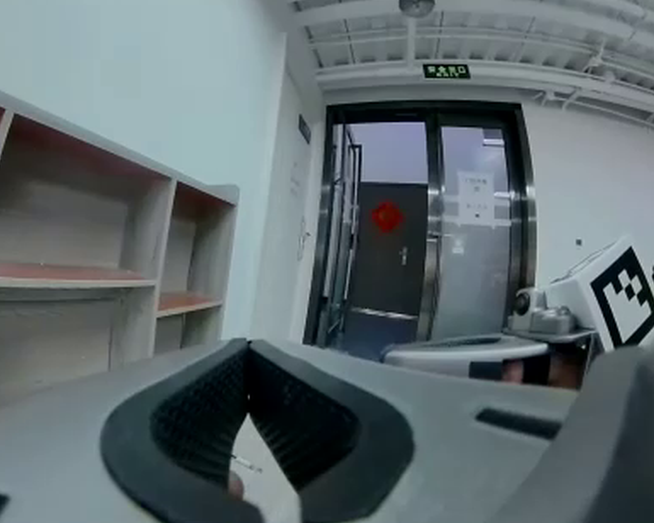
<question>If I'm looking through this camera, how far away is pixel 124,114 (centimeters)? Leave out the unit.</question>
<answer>37.0</answer>
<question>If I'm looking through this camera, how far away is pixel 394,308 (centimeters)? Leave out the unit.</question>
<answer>263.0</answer>
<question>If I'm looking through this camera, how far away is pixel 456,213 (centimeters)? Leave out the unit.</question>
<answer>229.7</answer>
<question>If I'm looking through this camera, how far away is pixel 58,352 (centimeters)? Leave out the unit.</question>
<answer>30.9</answer>
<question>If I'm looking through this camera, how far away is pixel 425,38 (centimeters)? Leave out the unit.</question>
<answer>162.6</answer>
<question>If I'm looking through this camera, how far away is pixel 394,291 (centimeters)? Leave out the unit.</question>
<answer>261.0</answer>
